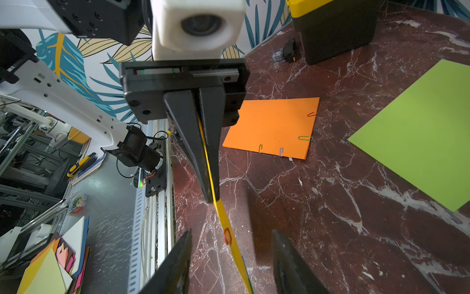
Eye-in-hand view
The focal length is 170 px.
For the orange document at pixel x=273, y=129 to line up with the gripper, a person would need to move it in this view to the left.
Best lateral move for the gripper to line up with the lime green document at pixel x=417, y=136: right.
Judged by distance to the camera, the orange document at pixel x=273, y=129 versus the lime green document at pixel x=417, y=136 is farther.
